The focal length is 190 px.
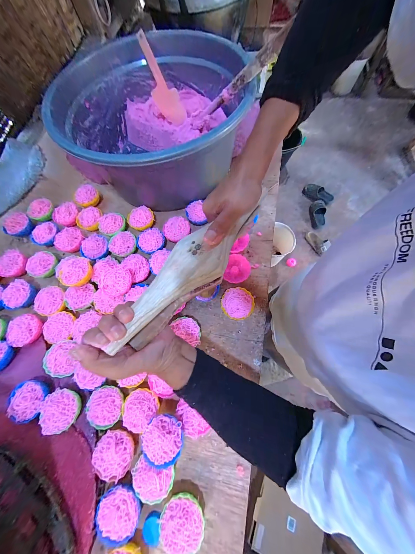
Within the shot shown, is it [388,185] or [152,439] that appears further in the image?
[388,185]

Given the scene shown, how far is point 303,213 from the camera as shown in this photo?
1321 mm

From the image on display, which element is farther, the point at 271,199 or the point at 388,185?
the point at 388,185

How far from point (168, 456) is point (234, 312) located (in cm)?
22.9

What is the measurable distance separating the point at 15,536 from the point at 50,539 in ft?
0.17

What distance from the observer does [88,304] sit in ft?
1.21

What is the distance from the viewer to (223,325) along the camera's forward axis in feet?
1.20

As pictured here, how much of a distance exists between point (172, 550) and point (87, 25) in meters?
1.50

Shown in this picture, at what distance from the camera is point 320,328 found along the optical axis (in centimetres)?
25.4

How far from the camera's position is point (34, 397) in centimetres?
30.6

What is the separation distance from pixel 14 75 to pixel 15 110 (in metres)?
0.10

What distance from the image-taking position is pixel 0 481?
277mm

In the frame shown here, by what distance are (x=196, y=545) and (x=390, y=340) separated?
0.36 meters

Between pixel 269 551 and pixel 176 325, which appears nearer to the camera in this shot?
pixel 176 325

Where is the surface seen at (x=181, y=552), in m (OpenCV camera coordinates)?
(-0.034, 0.360, 0.242)

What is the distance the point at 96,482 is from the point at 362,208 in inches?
71.00

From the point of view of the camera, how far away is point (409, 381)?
0.524 feet

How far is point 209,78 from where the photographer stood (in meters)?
0.45

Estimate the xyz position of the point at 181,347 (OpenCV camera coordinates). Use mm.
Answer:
(-36, 98, 259)

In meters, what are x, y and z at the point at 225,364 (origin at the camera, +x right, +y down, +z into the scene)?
(0.033, 0.161, 0.340)

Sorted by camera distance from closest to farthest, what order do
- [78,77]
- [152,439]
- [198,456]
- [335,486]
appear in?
[335,486], [152,439], [198,456], [78,77]

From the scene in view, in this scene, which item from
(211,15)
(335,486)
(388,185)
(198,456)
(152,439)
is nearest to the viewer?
(335,486)

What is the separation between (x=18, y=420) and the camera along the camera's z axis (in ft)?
0.96
